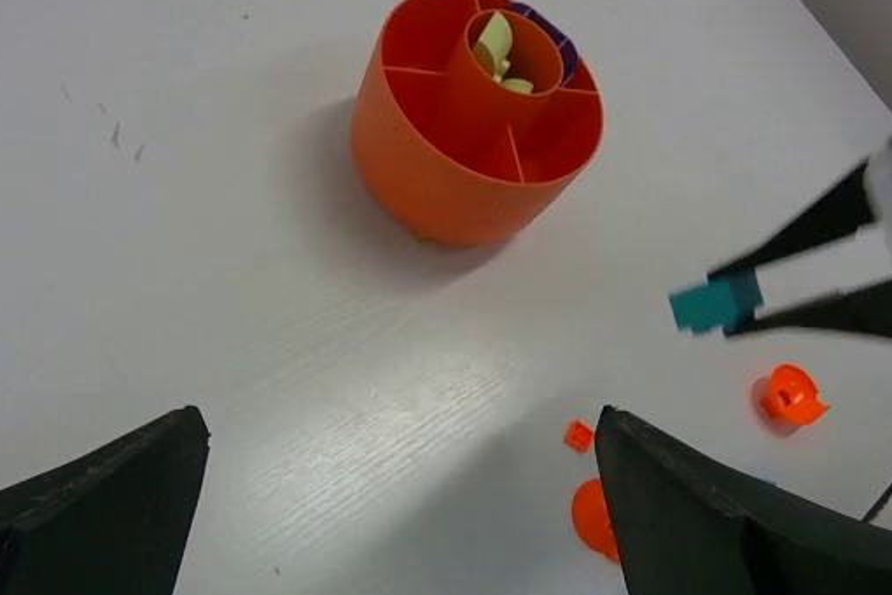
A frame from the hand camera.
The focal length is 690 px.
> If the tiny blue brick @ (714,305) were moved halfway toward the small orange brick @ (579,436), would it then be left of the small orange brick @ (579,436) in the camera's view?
no
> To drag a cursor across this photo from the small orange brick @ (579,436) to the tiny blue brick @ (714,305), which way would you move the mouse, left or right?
right
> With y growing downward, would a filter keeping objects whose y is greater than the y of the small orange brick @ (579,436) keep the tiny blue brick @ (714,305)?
no
